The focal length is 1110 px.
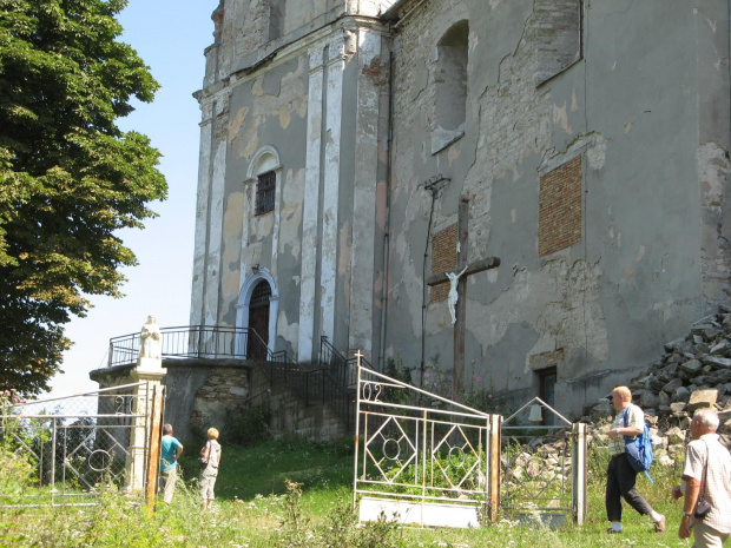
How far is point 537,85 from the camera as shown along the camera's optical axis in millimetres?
18234

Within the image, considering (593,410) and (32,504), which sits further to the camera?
(593,410)

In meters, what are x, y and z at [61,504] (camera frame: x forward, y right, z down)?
(8.77, -2.41, 1.83)

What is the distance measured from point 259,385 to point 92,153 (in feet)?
20.1

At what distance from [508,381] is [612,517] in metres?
8.67

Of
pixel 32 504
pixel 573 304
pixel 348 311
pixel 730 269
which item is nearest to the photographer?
pixel 32 504

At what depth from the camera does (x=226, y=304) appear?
26.2 metres

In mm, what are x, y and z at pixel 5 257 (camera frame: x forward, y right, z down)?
(17125, -5576, -256)

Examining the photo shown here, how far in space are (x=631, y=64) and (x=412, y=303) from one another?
7590mm

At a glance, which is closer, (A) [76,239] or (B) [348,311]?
(A) [76,239]

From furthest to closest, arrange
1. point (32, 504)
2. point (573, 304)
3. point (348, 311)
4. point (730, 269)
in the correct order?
point (348, 311), point (573, 304), point (730, 269), point (32, 504)

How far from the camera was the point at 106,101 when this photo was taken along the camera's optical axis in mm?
19031

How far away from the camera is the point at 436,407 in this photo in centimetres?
1902

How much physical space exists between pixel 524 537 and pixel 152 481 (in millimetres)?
3230

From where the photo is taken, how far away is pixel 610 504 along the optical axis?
9.39 meters

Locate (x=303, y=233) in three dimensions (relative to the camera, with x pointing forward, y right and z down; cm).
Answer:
(2403, -134, -87)

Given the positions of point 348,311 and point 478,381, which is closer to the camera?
point 478,381

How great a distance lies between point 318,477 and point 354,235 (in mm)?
8455

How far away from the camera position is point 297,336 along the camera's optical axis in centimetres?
2375

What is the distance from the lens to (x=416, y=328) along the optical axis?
21.5m

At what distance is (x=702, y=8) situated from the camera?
14.6 metres

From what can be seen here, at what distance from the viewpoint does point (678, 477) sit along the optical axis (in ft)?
35.9

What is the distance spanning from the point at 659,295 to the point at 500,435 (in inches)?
187
